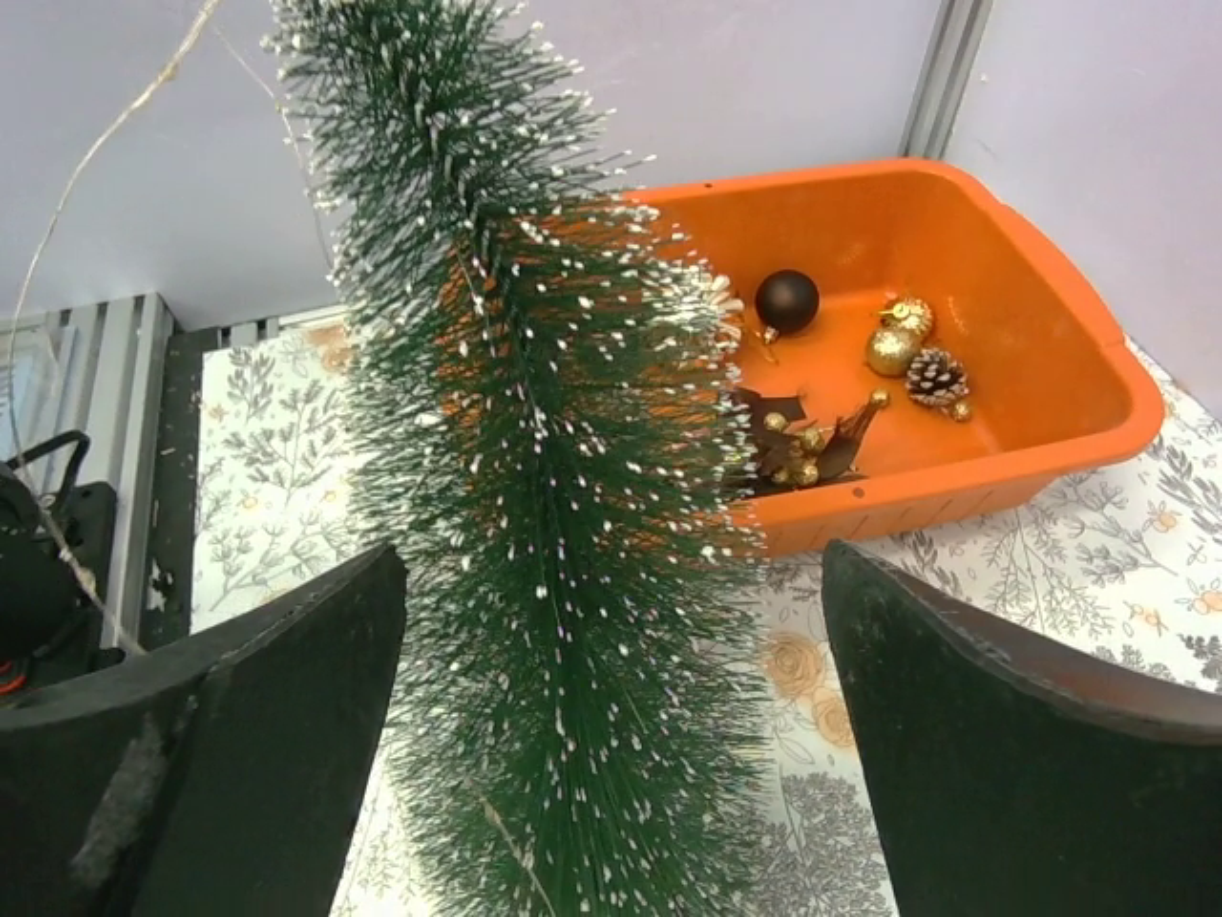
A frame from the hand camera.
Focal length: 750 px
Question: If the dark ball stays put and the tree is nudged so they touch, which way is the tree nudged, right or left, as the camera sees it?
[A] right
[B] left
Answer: A

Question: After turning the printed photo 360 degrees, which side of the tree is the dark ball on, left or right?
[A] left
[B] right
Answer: B

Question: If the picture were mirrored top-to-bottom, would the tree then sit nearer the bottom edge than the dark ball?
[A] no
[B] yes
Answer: A

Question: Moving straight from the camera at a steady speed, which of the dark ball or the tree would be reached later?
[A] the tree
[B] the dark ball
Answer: B

